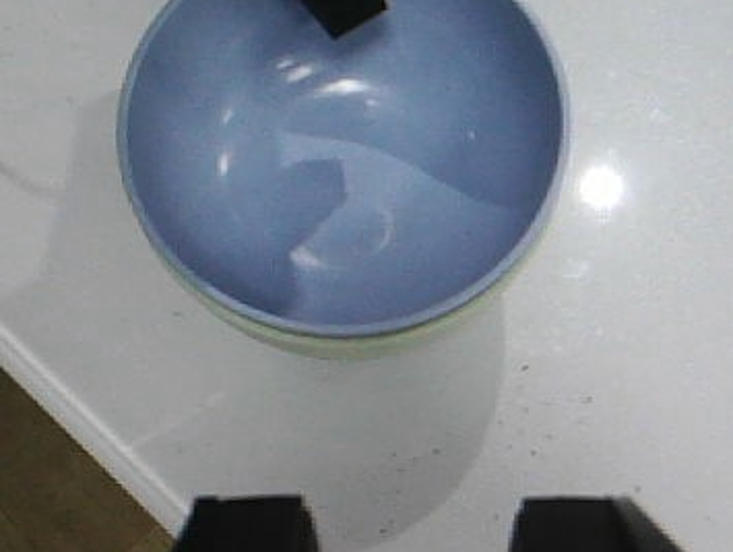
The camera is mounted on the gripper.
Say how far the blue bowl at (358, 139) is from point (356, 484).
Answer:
The distance is about 12.1 cm.
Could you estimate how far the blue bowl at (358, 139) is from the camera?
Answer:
Its depth is about 36.2 cm.
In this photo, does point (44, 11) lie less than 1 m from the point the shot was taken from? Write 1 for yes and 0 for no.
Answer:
1
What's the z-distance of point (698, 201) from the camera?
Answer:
37.5 cm.
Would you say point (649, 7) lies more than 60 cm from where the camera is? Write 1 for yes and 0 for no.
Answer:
0
